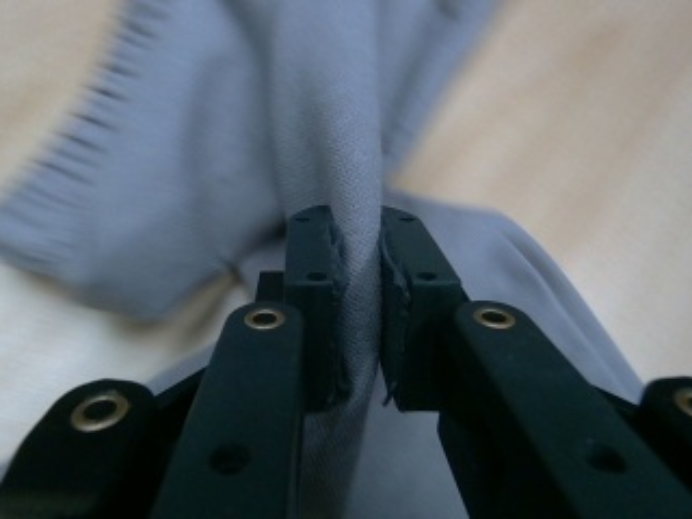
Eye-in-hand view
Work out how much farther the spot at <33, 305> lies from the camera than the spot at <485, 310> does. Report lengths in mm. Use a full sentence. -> The spot at <33, 305> sits deeper in the scene than the spot at <485, 310>, by 66 mm.
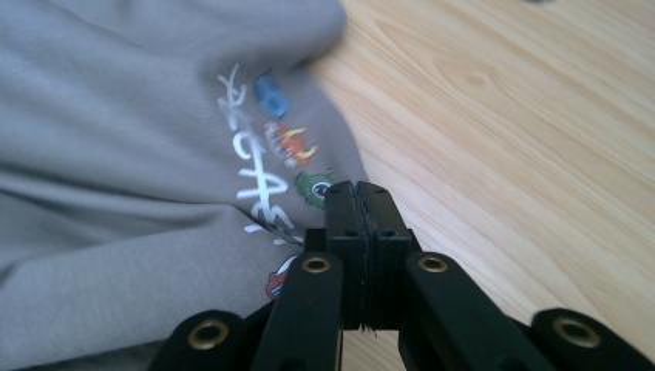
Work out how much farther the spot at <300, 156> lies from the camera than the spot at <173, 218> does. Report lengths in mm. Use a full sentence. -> The spot at <300, 156> sits deeper in the scene than the spot at <173, 218>, by 23 mm.
